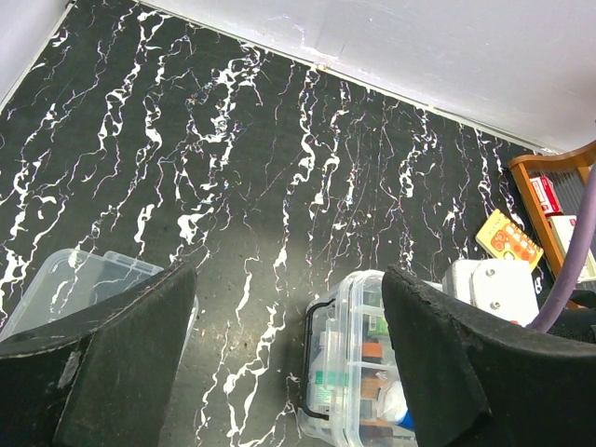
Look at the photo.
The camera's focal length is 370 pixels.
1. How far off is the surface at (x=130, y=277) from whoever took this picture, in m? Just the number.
0.414
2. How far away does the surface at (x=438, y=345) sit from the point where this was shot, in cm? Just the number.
9.2
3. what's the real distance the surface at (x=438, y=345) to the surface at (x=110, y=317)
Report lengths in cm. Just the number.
8.2
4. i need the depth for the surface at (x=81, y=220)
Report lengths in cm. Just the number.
42.4
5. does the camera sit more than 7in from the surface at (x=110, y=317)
No
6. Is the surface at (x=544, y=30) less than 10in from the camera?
No
